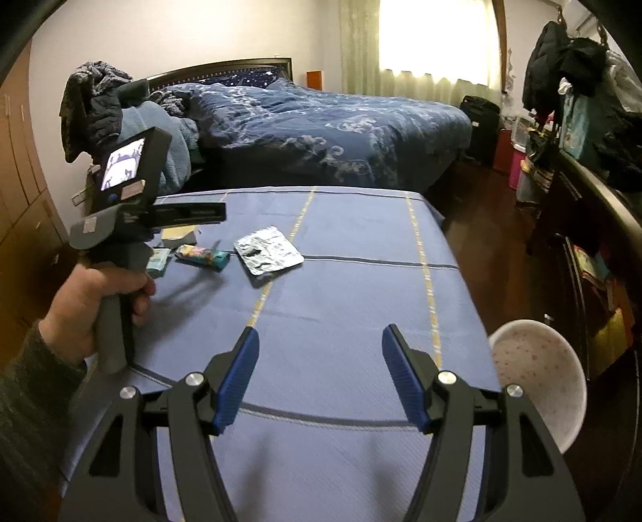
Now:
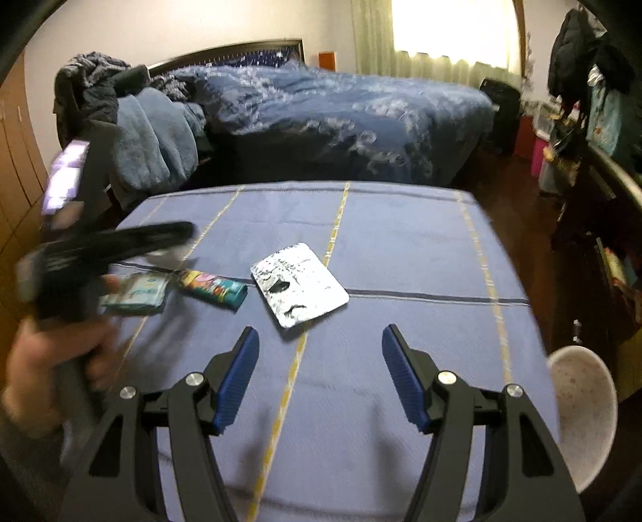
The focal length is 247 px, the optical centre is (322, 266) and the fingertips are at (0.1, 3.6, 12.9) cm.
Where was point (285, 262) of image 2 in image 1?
[259, 238]
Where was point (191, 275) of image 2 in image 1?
[188, 248]
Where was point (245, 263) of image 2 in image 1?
[230, 240]
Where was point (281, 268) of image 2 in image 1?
[256, 242]
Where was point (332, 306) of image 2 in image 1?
[290, 264]
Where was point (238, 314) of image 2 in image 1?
[222, 272]
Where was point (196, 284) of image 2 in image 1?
[192, 253]
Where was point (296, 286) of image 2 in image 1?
[266, 252]
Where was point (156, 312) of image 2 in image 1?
[159, 275]
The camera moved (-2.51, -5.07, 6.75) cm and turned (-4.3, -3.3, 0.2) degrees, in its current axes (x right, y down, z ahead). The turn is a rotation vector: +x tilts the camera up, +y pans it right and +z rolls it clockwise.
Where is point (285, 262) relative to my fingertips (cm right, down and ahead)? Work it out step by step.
In image 1: (259, 238)
Lens distortion: small
Corrected for the turn = (259, 238) rotated by (4.3, 3.3, -0.2) degrees = (273, 220)
Shift in y = 220 − 262 = -42 px
Pixels from centre = 220 − 266 = -46 px
Depth = (focal length × move down − pixels from centre × move ahead) ÷ shift = (247 × (-5.07) − (-46) × 6.75) ÷ (-42) = (-1252.29 − (-310.5)) ÷ (-42) = -941.79 ÷ (-42) = 22.4 cm
Right of the camera = (x − centre x) × depth ÷ focal length = (285 − 322) × 22.4 ÷ 247 = -3.4 cm
Down from the camera = (y − centre y) × depth ÷ focal length = (262 − 266) × 22.4 ÷ 247 = -0.4 cm
From the fingertips = (right, down, depth) − fingertips = (-3.4, -0.4, 22.4) − (0.1, 3.6, 12.9) = (-3.5, -4.0, 9.5) cm
Between the fingers? no
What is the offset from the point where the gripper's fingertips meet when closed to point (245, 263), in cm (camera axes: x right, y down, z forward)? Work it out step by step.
In image 1: (230, 240)
Lens distortion: small
Corrected for the turn = (230, 240) rotated by (4.3, 3.3, -0.2) degrees = (245, 222)
Shift in y = 222 − 263 = -41 px
Pixels from centre = 222 − 266 = -44 px
Depth = (focal length × move down − pixels from centre × move ahead) ÷ shift = (247 × (-5.07) − (-44) × 6.75) ÷ (-41) = (-1252.29 − (-297)) ÷ (-41) = -955.29 ÷ (-41) = 23.3 cm
Right of the camera ≈ -7.5 cm
Down from the camera ≈ -0.3 cm
From the fingertips = (right, down, depth) − fingertips = (-7.5, -0.3, 23.3) − (0.1, 3.6, 12.9) = (-7.6, -3.9, 10.4) cm
Between the fingers? no
